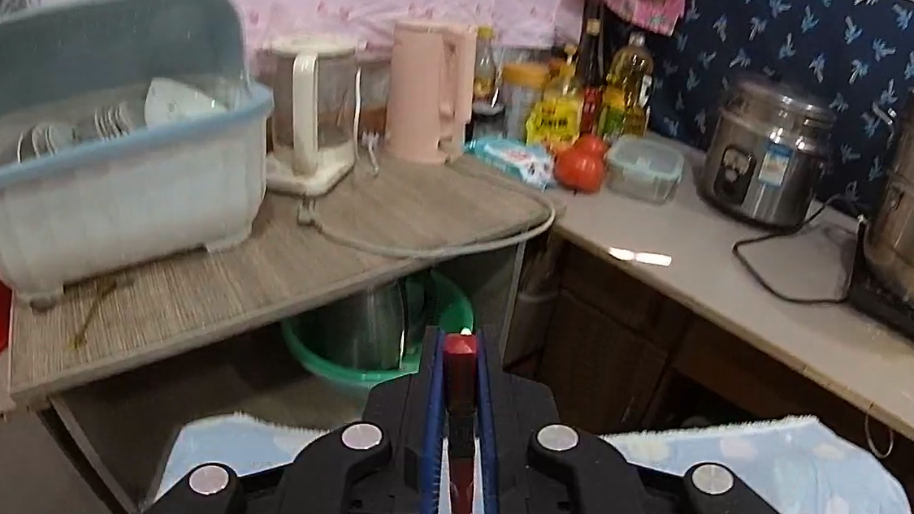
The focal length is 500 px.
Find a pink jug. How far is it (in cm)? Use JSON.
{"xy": [421, 95], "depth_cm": 84.0}
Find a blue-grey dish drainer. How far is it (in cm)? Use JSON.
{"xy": [118, 170], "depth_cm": 42.8}
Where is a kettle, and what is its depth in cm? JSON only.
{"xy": [307, 122], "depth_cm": 68.4}
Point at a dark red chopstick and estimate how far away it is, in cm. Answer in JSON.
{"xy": [462, 463], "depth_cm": 11.2}
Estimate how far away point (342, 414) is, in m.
0.81
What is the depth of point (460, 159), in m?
0.92
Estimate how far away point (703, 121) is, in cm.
118.7
